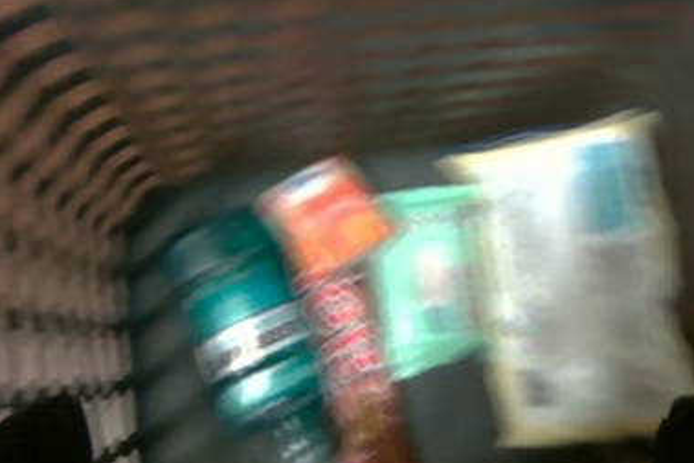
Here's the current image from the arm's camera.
If this photo were rotated 90 degrees clockwise, would the white packet located at (575, 285) be below or above the red wrapper?
Answer:
Below
From the camera's perspective, if the gripper moves sideways to knock the white packet located at (575, 285) aside, is the gripper side closest to the white packet located at (575, 285) its right or left?
Answer:
Right
